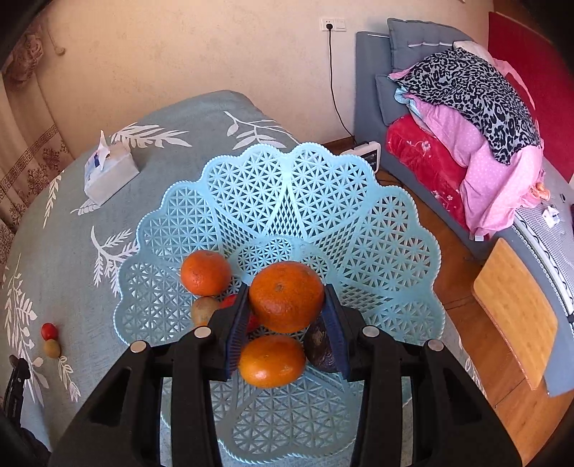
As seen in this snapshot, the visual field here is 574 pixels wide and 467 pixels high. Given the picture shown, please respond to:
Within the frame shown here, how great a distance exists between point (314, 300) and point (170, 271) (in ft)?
0.405

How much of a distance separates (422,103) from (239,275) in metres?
1.250

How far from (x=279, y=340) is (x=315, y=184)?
121mm

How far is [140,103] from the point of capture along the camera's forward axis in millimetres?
735

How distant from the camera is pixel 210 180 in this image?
18.0cm

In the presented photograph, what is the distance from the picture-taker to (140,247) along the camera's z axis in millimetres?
149

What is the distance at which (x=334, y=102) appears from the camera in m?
1.204

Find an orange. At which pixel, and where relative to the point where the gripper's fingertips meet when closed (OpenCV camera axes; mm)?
(286,296), offset (0, -8, -28)

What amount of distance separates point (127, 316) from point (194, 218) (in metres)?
0.100

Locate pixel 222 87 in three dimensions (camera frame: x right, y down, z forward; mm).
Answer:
(-302, -730, 878)

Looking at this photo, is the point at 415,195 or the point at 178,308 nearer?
the point at 178,308

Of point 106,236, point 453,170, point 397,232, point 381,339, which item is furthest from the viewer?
point 453,170

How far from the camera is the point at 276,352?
11.1 cm

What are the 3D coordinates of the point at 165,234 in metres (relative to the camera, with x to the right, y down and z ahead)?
(-0.099, -0.001, 0.165)

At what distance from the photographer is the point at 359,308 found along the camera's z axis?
0.464ft

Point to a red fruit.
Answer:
(230, 300)

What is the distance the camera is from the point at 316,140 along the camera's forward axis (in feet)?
4.495

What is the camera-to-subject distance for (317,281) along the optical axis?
110mm

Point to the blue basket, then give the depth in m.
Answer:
[377, 234], 0.148 m

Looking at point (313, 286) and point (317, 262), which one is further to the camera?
point (317, 262)
